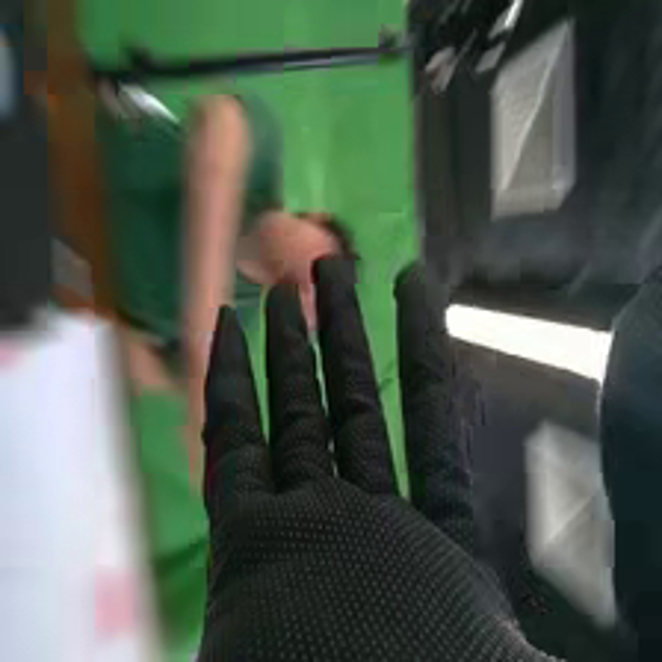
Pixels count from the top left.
Camera-to-point at (63,104) range, in centimeters? Leave out the unit.
=> 36.7
Has the point at (25,592) got more than 60 cm of space between it and the camera? Answer yes or no.
=> No.
Which is closer to where the photo was taken from, the point at (42,509) or the point at (518,217)?
=> point at (42,509)
depth from camera for the point at (560,184)
(in centimeters) Leave out the unit.
=> 198.1
